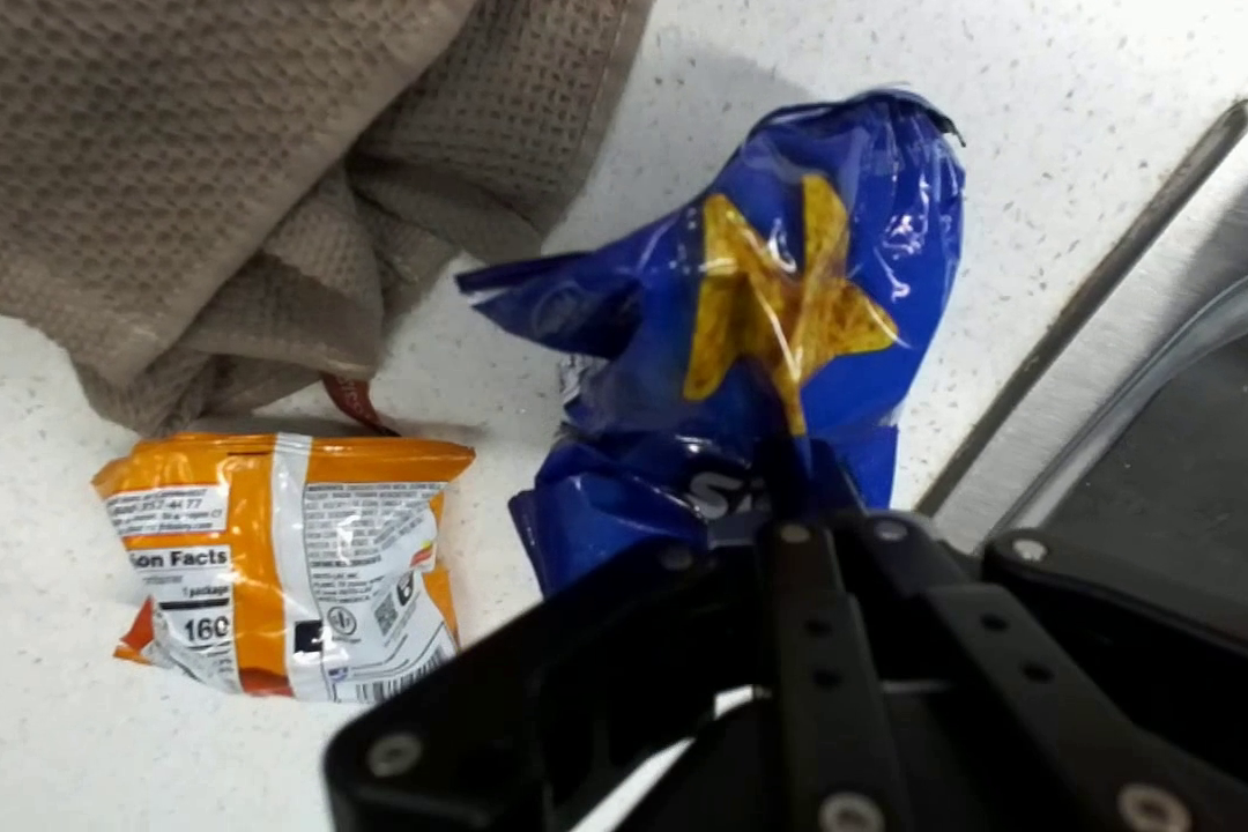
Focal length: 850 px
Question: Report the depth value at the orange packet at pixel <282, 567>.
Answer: 25.9 cm

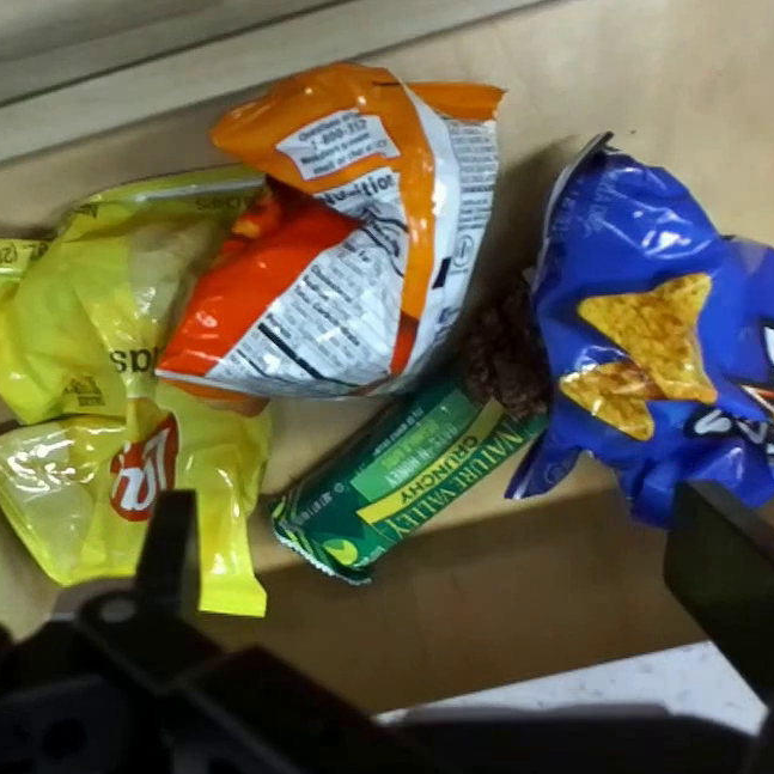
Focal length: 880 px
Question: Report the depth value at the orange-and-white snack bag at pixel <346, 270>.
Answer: 23.1 cm

